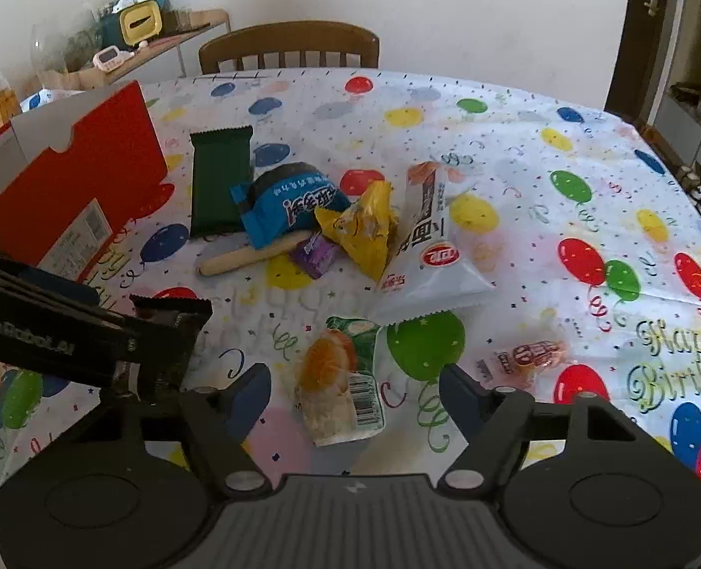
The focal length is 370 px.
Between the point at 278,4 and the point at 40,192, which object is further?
the point at 278,4

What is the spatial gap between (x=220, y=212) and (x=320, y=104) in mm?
229

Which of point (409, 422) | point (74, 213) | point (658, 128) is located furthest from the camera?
point (658, 128)

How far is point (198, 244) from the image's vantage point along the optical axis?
262mm

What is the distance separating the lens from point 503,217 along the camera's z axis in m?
0.266

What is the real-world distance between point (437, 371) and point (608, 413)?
12.0 cm

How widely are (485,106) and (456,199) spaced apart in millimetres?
213

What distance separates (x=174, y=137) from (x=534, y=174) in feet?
1.304

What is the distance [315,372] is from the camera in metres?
0.160

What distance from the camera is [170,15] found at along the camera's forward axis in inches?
35.36

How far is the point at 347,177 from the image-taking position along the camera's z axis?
30.4 centimetres

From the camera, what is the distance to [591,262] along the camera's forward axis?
234 millimetres

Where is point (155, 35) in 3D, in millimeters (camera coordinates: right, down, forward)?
(-600, -759, 845)

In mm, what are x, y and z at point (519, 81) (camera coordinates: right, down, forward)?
(520, -629, 953)

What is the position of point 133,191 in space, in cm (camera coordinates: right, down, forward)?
(-19.6, -8.3, 29.1)

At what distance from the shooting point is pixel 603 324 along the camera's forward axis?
0.655 ft

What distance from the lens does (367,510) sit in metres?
0.050

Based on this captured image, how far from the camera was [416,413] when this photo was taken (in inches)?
6.90

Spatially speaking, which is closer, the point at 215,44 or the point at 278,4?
the point at 215,44

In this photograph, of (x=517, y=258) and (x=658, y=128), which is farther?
(x=658, y=128)

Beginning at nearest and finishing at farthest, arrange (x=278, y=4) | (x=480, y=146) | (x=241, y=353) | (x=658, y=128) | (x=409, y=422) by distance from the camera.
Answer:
(x=409, y=422) → (x=241, y=353) → (x=480, y=146) → (x=278, y=4) → (x=658, y=128)

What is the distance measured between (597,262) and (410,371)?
169 millimetres
